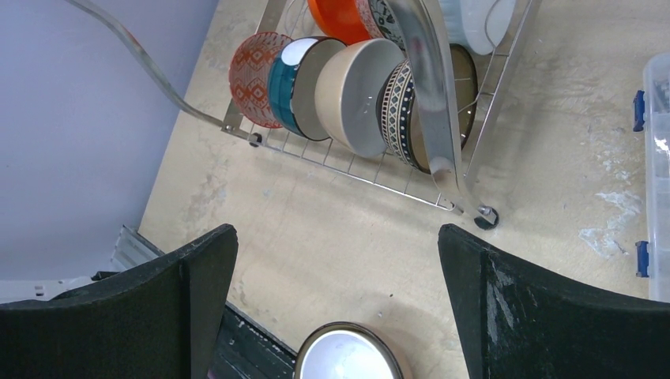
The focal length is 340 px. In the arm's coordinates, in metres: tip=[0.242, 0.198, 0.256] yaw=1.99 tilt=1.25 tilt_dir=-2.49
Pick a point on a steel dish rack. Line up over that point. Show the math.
Steel dish rack: at (442, 191)
Spot straight below the gripper: (478, 266)
Offset right in the picture ≈ 0.010 m, ignoring height (the point only appears left of the landing spot because of the viewpoint)
Offset up in the picture ≈ 0.045 m
Picture right, in the arm's axes = (cos(yaw), sin(yaw)) = (cos(1.99), sin(1.99)) = (-0.407, 0.913)
Picture up, in the arm's axes = (-sin(yaw), cos(yaw)) = (-0.913, -0.407)
Move = offset right × picture right + offset up × picture up = 0.010 × (-0.407, 0.913) + 0.045 × (-0.913, -0.407) = (-0.045, -0.009) m
Target = tip + move = (0.242, 0.198) + (-0.045, -0.009) = (0.197, 0.189) m
Length of the move = √((-0.045)² + (-0.009)²) = 0.046 m
Lined up already (within 0.02 m)? 0.046 ≥ 0.02, so no
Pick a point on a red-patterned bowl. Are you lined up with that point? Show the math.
Red-patterned bowl: at (259, 49)
Spot straight below the gripper: (478, 266)
Offset right in the picture ≈ -0.183 m
Offset up in the picture ≈ 0.249 m
Picture right, in the arm's axes = (cos(yaw), sin(yaw)) = (cos(1.99), sin(1.99)) = (-0.407, 0.913)
Picture up, in the arm's axes = (-sin(yaw), cos(yaw)) = (-0.913, -0.407)
Move = offset right × picture right + offset up × picture up = -0.183 × (-0.407, 0.913) + 0.249 × (-0.913, -0.407) = (-0.153, -0.268) m
Target = tip + move = (0.242, 0.198) + (-0.153, -0.268) = (0.089, -0.070) m
Length of the move = √((-0.153)² + (-0.268)²) = 0.309 m
Lined up (within 0.02 m)? 0.309 ≥ 0.02, so no
